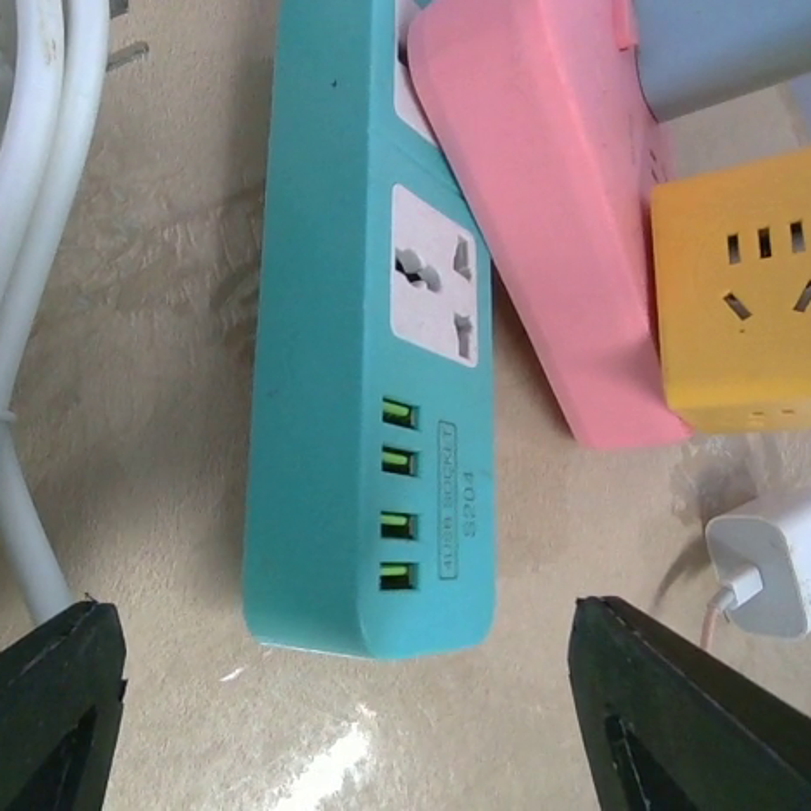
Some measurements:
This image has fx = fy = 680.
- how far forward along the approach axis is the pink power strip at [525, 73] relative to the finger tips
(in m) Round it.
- 0.08 m
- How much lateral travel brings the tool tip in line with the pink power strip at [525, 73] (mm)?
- Right 36 mm
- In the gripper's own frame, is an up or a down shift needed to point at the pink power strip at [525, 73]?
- Up
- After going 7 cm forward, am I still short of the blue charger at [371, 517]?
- No
